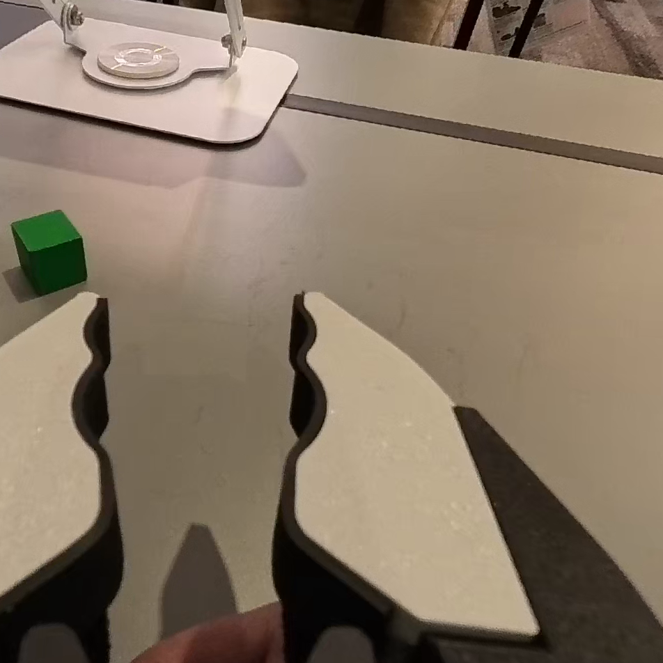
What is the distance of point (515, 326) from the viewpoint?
289 mm

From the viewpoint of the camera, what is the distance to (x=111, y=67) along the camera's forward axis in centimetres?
38.7

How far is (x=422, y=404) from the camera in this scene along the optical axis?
9.8 centimetres

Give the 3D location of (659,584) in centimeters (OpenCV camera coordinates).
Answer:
(10.1, 8.2, 21.0)

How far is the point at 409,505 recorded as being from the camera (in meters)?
0.08

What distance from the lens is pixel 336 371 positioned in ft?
0.34

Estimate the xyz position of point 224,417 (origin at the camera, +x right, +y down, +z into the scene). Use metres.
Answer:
(-0.043, 0.034, 0.214)

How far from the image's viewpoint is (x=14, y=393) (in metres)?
0.08

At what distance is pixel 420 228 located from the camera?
0.33 metres

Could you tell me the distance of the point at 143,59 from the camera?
1.327ft

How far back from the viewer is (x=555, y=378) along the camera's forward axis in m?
0.27

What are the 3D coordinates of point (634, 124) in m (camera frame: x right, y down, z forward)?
(0.212, -0.153, 0.482)
